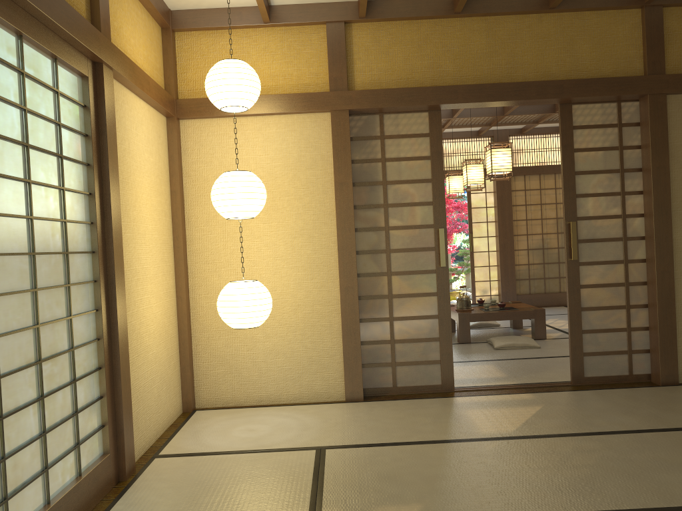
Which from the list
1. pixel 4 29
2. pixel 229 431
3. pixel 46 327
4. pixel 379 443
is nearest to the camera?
pixel 4 29

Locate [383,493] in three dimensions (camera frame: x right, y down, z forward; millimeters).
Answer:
(201, 1133, 2811)

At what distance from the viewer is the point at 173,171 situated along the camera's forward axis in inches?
175

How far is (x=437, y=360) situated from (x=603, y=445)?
158 cm

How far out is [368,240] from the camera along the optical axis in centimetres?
468

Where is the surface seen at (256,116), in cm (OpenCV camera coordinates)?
(-65, -107, 453)

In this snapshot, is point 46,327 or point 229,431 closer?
point 46,327

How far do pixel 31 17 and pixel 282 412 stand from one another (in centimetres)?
295

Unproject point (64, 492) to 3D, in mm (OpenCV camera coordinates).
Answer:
(-1205, 1033, 2578)

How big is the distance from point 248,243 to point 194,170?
69 centimetres

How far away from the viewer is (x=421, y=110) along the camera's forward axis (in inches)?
182

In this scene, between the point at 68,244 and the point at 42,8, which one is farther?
the point at 68,244

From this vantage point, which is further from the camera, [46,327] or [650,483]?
[650,483]

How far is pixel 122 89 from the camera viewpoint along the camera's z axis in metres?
3.54

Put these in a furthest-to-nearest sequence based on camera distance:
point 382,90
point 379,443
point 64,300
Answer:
point 382,90
point 379,443
point 64,300

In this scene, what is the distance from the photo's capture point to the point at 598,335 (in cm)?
470

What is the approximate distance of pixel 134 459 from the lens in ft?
10.8

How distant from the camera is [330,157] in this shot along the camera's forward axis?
4.54 metres

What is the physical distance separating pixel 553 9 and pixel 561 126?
877 mm

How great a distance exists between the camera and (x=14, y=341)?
228 cm

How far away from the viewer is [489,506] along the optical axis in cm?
262

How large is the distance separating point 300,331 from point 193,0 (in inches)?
101

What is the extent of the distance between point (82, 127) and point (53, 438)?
1.51 meters
